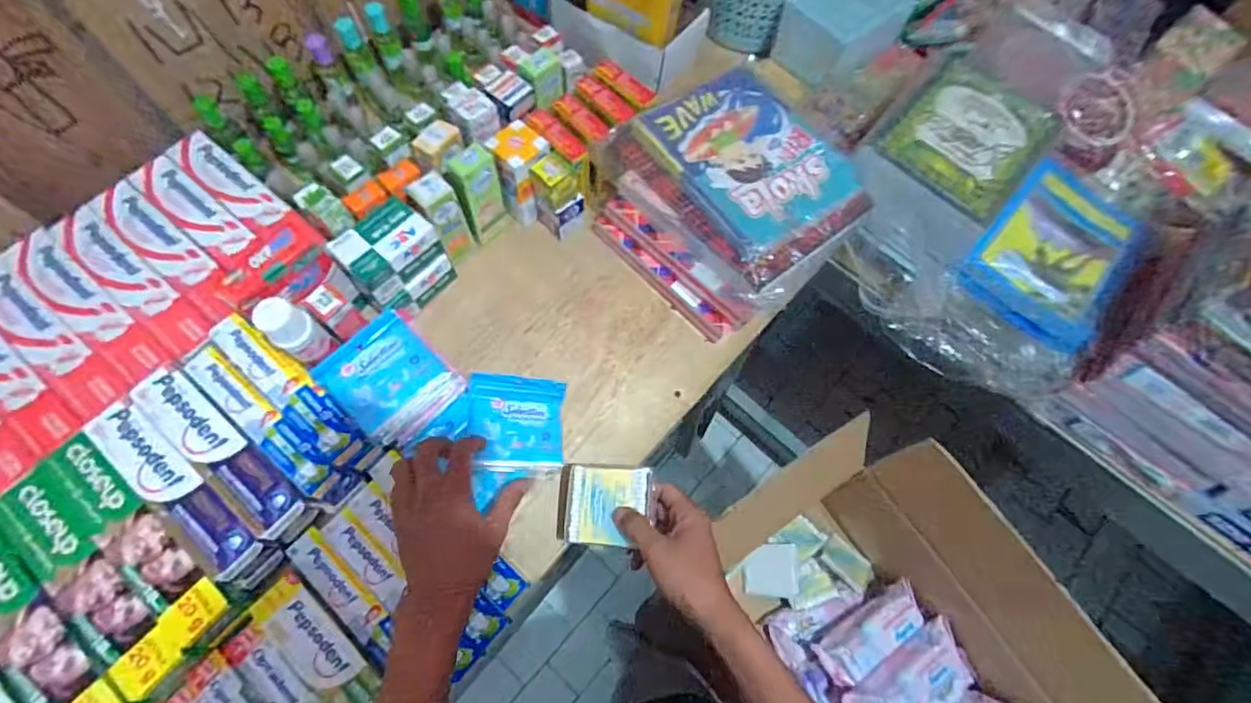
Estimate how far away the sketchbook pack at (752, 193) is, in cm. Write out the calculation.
Endpoints: (649, 108), (812, 253)
True size ≈ 24.2 cm
Apparent size = sqrt((812 - 649)^2 + (253 - 108)^2) = 218 px
Focal length ≈ 560 px
Distance = focal length * true size / apparent size = 560 * 24.2 / 218 = 62.2 cm
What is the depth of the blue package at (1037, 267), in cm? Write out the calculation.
Endpoints: (1101, 196), (1008, 322)
True size ≈ 17.1 cm
Apparent size = sqrt((1101 - 1008)^2 + (322 - 196)^2) = 157 px
Distance = focal length * true size / apparent size = 560 * 17.1 / 157 = 61.0 cm
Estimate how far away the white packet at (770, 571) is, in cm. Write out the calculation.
Endpoints: (741, 571), (798, 571)
True size ≈ 8.5 cm
Apparent size = 798 - 741 = 57 px
Distance = focal length * true size / apparent size = 560 * 8.5 / 57 = 83.5 cm
